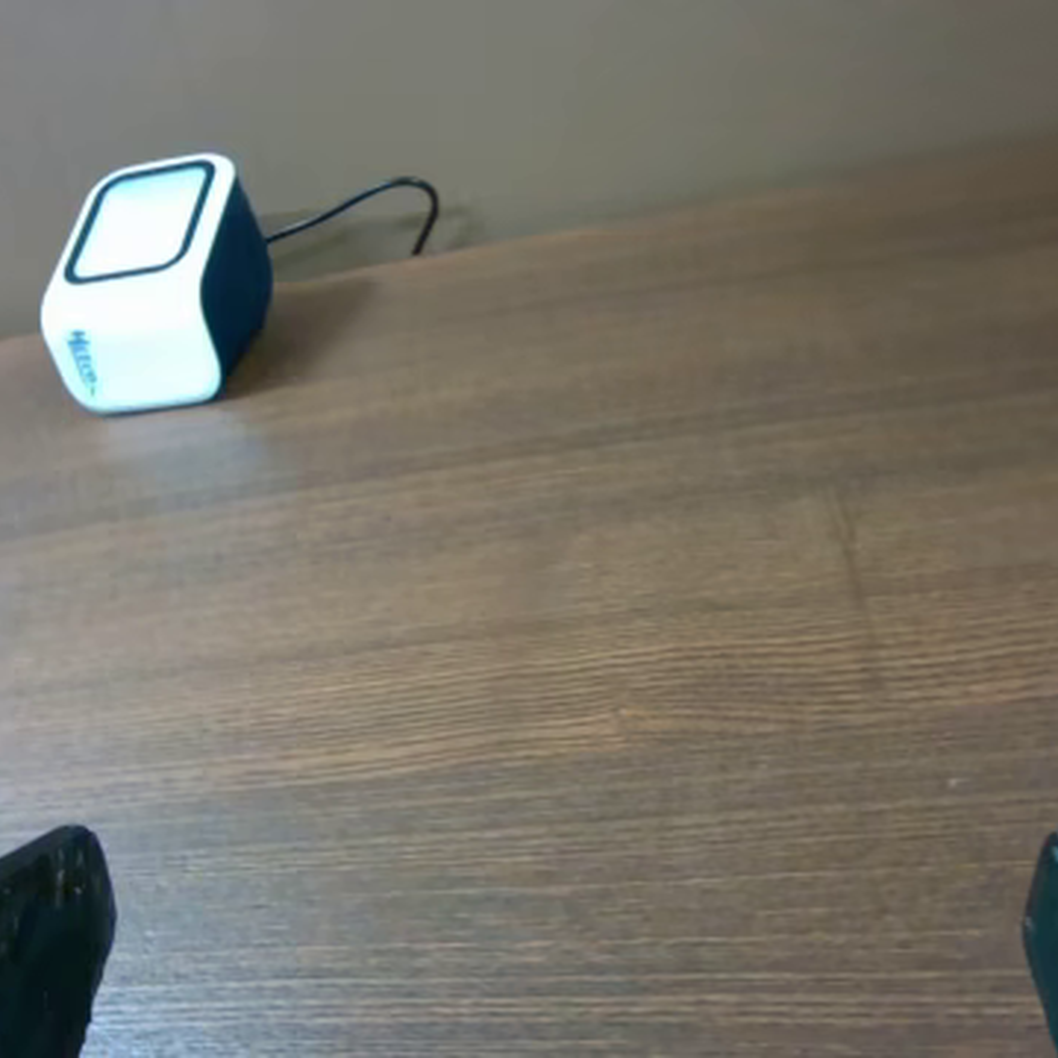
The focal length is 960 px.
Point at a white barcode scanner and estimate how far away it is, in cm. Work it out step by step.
Pixel: (157, 295)
Edge pixels: (43, 306), (269, 265)
Size in the image = √((269 - 43)² + (306 - 265)²) = 230 px
Real size ≈ 11.4 cm
Distance = focal length · real size / size in the image = 960 · 11.4 / 230 = 47.6 cm
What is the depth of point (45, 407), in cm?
52.1
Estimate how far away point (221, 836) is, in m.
0.27
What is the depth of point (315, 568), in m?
0.36
